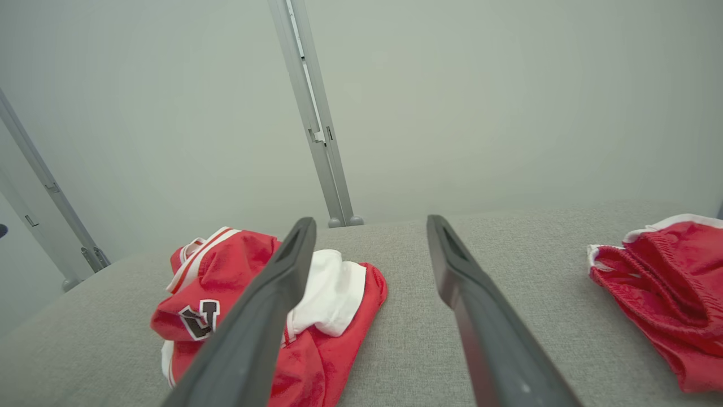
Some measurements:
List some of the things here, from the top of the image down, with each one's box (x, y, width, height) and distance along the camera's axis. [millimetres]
red and white jersey: [151, 228, 236, 179]; 240 mm
red cloth garment: [268, 263, 119, 144]; 205 mm

